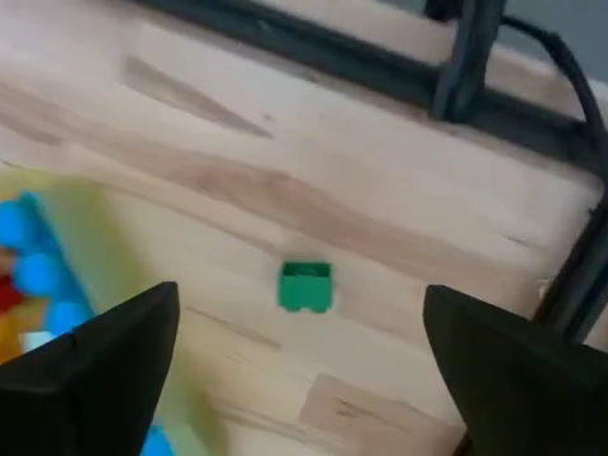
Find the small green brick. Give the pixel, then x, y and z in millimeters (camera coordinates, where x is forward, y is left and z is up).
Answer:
[304,285], at (251, 0, -35)

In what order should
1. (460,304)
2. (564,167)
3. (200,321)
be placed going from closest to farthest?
1. (460,304)
2. (564,167)
3. (200,321)

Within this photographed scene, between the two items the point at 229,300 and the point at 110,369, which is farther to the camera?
the point at 229,300

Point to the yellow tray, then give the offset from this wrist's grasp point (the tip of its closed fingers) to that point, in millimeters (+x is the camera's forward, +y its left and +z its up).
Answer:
(100, 222), offset (167, 142, 23)

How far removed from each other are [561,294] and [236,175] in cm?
21.4

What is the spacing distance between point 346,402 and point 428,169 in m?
0.168

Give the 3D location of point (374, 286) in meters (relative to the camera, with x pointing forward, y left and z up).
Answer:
(0.277, -0.045, -0.039)

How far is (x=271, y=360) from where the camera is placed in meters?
0.290

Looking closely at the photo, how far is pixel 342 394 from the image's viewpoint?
29.2 cm

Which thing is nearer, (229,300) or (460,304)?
(460,304)

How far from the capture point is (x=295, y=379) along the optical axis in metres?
0.292

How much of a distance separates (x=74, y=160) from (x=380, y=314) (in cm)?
23.2

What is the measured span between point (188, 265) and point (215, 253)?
0.86 inches

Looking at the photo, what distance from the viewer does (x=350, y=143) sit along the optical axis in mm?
260

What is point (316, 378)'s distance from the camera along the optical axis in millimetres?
291

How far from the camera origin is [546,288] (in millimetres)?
271

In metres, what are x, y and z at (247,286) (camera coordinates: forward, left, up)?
(0.281, 0.039, -0.040)

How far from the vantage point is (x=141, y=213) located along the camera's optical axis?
0.900ft

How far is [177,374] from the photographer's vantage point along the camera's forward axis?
0.289 metres
